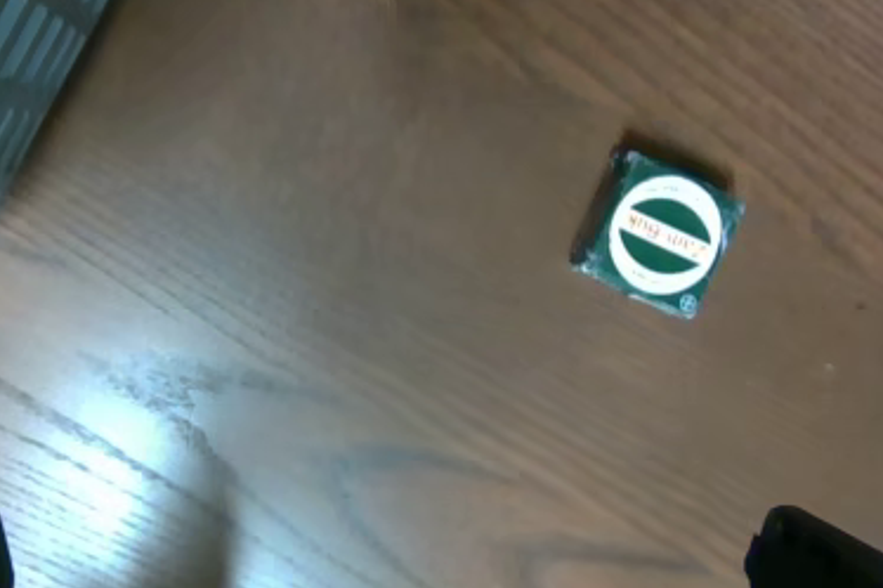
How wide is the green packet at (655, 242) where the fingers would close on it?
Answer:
0.063 metres.
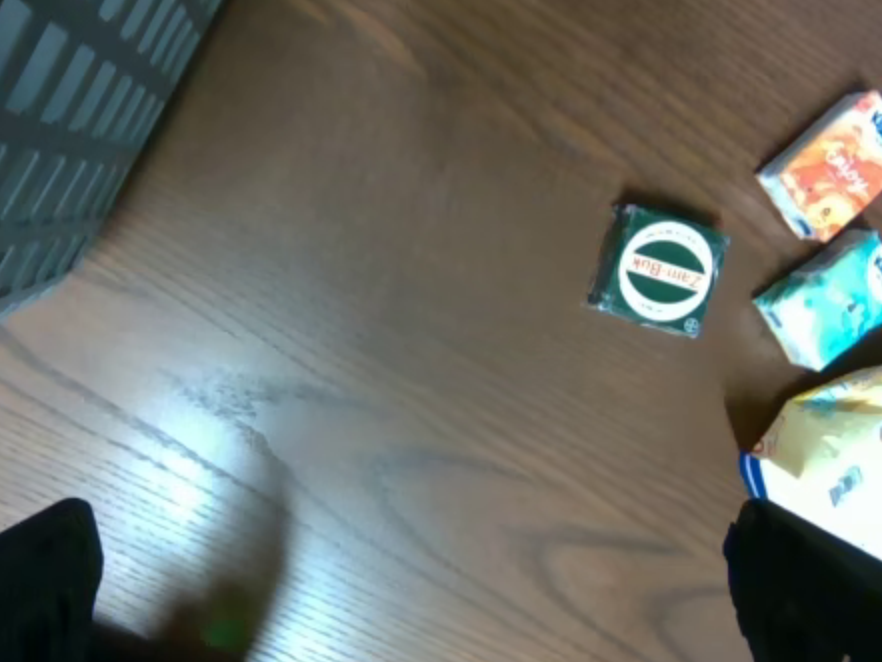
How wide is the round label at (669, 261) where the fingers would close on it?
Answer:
0.054 metres.
